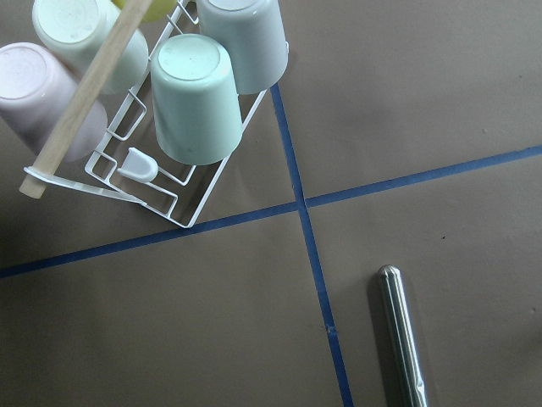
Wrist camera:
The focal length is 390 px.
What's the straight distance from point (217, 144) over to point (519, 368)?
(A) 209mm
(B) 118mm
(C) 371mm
(C)
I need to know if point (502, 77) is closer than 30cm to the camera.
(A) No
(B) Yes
(A)
